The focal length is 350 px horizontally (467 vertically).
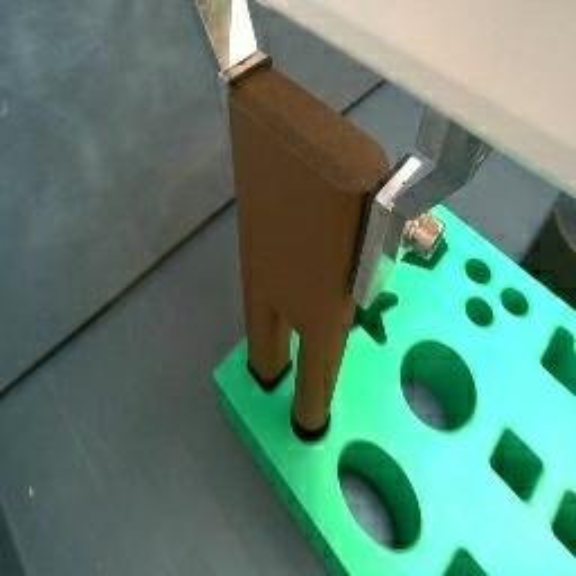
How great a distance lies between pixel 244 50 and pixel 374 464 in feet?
0.67

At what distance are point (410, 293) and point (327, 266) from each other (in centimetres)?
16.7

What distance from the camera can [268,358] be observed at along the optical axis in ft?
0.72

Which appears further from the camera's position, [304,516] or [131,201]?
[131,201]

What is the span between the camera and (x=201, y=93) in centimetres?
36.1

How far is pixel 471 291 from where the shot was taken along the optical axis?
278 mm

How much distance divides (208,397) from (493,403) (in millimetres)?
210

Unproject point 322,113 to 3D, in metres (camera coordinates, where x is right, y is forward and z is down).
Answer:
(0.015, 0.126, -0.048)

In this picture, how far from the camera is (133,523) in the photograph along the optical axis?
0.25 meters

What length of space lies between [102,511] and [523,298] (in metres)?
0.34

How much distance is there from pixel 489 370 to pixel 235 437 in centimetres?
19.0

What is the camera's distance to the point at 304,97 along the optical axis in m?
0.13

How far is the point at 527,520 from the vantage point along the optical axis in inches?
8.04

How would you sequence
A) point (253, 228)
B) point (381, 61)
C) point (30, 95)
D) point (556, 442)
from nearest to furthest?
point (381, 61)
point (253, 228)
point (556, 442)
point (30, 95)

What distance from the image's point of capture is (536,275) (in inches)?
12.35

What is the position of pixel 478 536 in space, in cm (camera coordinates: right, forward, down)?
(11.3, 20.0, 10.6)

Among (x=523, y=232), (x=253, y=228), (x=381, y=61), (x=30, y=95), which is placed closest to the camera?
(x=381, y=61)

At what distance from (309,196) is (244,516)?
0.642ft

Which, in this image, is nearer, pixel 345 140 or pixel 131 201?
pixel 345 140

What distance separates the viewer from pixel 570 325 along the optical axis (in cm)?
26.5

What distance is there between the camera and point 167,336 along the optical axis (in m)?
0.31

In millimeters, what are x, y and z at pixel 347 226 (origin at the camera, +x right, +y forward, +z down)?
(22, 117, -16)
